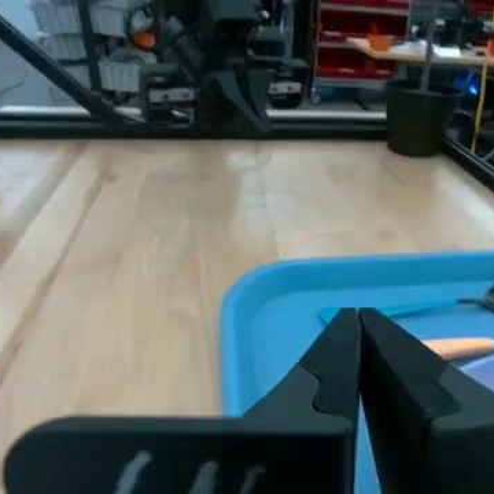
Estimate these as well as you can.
If you faced the camera, which of your ears, left or right, would be farther from the black pot at pixel (417, 109)?
Answer: right
Dragging the black pot at pixel (417, 109) to the right in the image: away from the centre or toward the centre?
Answer: away from the centre
